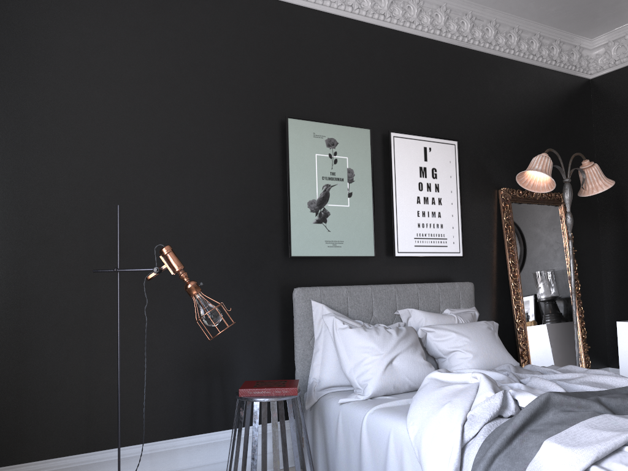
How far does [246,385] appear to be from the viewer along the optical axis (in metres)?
3.32

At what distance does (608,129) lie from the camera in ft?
19.4

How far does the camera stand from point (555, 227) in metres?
5.55

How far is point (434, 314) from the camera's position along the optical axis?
4342 mm

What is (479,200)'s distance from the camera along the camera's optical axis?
5.12 m

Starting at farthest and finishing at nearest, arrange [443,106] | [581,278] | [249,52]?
[581,278]
[443,106]
[249,52]

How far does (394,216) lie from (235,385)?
1.89m

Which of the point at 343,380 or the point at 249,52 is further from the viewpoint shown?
the point at 249,52

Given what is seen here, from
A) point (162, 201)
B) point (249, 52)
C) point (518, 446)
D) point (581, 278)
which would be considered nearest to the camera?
point (518, 446)

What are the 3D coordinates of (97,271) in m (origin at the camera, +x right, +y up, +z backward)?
(-1.16, -0.13, -2.90)

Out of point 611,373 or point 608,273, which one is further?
point 608,273

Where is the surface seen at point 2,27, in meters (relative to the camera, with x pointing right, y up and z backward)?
(-1.88, 1.32, -3.27)

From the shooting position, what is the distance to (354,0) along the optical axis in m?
4.49

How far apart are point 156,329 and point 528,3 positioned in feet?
14.7

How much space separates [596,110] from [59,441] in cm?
605

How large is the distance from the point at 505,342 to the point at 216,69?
355 cm

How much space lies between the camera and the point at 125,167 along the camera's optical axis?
140 inches

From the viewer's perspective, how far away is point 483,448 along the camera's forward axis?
2.34 meters

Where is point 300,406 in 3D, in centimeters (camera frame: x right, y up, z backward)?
(-8, -96, -327)

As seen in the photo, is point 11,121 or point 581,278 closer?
point 11,121

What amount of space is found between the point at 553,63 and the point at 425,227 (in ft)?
8.47

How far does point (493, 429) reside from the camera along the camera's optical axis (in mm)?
2504

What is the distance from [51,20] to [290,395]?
2.75 metres
